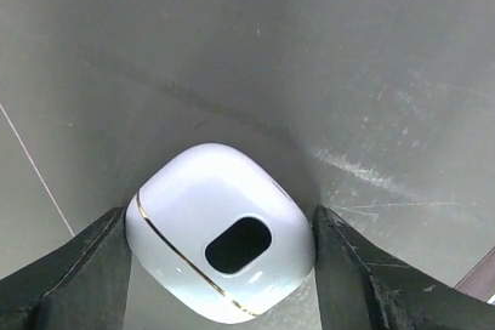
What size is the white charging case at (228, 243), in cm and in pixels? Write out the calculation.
Physical size: about 5.0 cm
Edge pixels: (157, 172), (283, 297)
Size in pixels = sqrt((283 - 157)^2 + (297 - 172)^2) = 177 px
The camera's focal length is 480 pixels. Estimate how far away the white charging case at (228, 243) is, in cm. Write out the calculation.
Distance from the camera = focal length * physical size / size in pixels = 480 * 5.0 / 177 = 13.6 cm
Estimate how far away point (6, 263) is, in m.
0.158
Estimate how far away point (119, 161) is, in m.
0.144
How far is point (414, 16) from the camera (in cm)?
12.8
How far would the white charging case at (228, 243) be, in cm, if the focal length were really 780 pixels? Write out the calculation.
Distance from the camera = focal length * physical size / size in pixels = 780 * 5.0 / 177 = 22.0 cm
